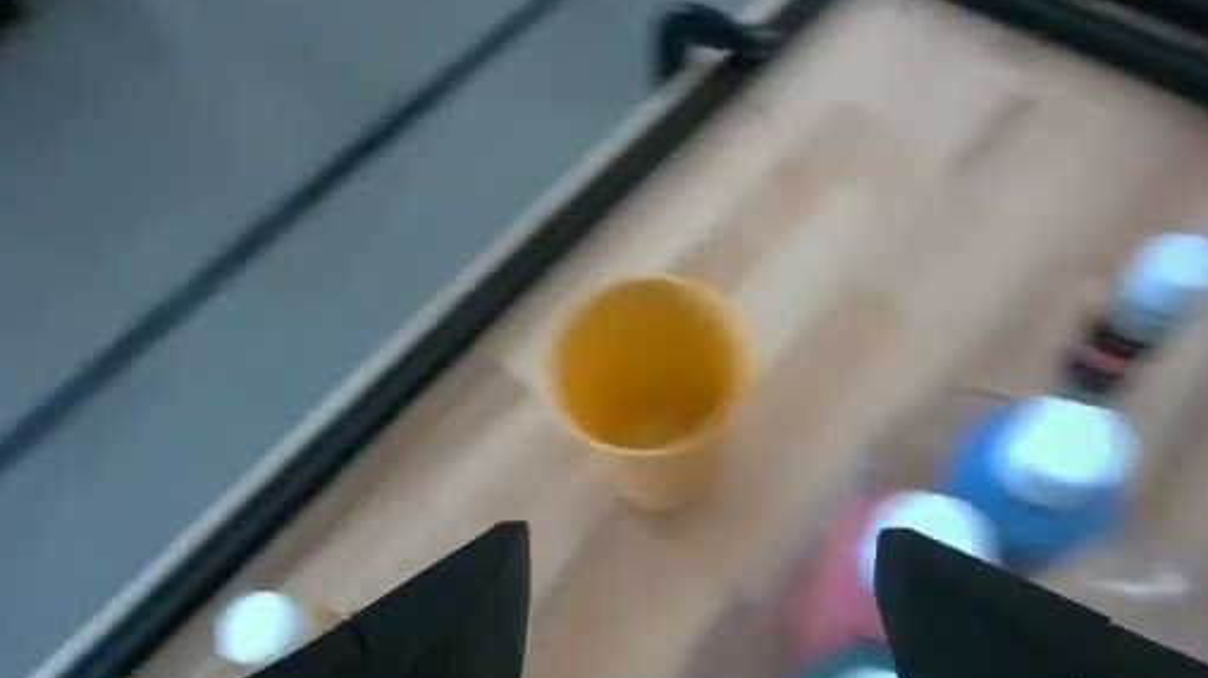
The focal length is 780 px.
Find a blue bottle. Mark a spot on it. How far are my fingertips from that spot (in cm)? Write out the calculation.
Where the fingertips would meet: pixel (706, 558), depth ≈ 11.0 cm
Blue bottle: pixel (1044, 459), depth ≈ 21.1 cm
Ahead = object depth - fingertip depth = 21.1 - 11.0 = 10.1 cm
Right of the fingertips ≈ 10.2 cm
Down from the fingertips ≈ -0.9 cm
Distance = sqrt(ahead^2 + right^2 + down^2) = sqrt(10.1^2 + 10.2^2 + (-0.9)^2) = 14.4 cm
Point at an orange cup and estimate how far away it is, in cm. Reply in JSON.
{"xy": [652, 371], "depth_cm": 36.1}
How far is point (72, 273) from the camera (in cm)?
165.0
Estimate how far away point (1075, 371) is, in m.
0.380
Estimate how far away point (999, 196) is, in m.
0.452
